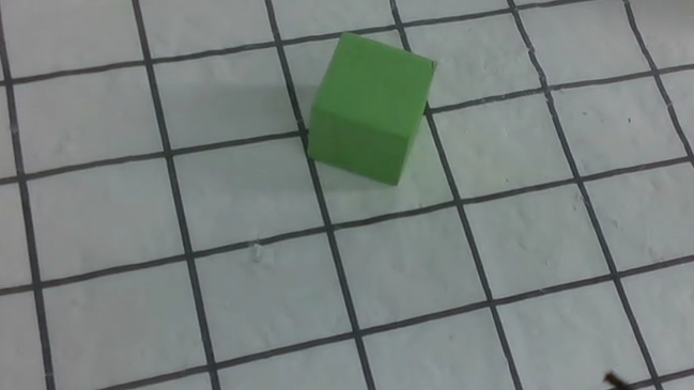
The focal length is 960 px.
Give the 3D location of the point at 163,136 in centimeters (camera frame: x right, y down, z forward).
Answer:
(-6.5, -2.1, 34.6)

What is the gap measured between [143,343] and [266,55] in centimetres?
11.9

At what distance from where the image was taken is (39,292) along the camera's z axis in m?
0.317

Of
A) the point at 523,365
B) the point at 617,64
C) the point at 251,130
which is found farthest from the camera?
the point at 617,64

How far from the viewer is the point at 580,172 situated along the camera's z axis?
1.159ft

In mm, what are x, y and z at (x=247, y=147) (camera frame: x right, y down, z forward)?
(-35, -17, 347)

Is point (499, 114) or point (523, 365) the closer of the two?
point (523, 365)

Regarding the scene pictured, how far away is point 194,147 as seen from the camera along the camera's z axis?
34.6 cm

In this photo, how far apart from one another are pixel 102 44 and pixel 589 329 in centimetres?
20.3

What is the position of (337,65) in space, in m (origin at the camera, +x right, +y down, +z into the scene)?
(-0.003, -0.043, 0.326)

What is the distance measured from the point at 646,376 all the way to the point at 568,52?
0.433ft

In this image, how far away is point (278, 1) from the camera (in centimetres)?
37.7

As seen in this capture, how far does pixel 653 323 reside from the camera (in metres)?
0.328

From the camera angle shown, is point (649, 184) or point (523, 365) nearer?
point (523, 365)

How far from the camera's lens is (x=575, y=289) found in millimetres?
332

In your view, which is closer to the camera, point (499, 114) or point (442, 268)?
point (442, 268)

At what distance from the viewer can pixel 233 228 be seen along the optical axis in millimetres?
333

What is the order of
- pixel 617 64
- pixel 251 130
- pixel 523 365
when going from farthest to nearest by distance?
pixel 617 64 → pixel 251 130 → pixel 523 365

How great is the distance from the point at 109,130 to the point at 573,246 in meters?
0.168

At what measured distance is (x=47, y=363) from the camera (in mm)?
307

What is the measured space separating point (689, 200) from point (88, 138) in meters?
0.218

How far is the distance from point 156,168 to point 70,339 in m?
0.066

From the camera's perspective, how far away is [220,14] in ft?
1.221
